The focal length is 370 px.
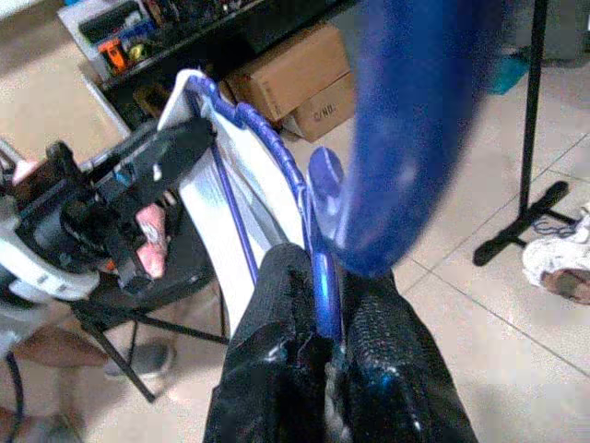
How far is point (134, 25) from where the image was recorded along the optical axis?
1.45m

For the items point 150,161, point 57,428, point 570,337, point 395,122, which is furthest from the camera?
point 57,428

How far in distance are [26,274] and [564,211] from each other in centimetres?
119.3

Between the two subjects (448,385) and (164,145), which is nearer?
(448,385)

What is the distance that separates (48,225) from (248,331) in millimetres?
174

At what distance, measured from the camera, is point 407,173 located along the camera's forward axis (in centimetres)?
6.3

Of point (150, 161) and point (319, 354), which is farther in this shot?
point (150, 161)

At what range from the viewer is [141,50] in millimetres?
1323

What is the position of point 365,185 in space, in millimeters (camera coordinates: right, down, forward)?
(13, -6, 68)

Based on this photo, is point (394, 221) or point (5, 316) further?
point (5, 316)

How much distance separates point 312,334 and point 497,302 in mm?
1013

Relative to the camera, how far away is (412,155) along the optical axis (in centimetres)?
6.1

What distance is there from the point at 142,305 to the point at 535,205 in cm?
105.9

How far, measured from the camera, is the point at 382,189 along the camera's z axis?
67 mm

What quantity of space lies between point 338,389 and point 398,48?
0.06 metres

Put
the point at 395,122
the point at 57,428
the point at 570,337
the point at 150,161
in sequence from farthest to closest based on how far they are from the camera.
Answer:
the point at 57,428 > the point at 570,337 > the point at 150,161 > the point at 395,122

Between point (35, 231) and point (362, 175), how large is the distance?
0.19m

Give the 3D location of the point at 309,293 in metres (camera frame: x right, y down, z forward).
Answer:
(0.002, 0.014, 0.071)

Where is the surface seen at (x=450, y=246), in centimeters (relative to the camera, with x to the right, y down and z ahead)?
(44.4, 8.2, 107.1)

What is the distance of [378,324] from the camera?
6.3 centimetres

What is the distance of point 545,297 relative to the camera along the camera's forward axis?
2.920 ft

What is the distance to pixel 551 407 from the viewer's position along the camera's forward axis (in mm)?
759

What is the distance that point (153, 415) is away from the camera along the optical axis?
1.08 meters
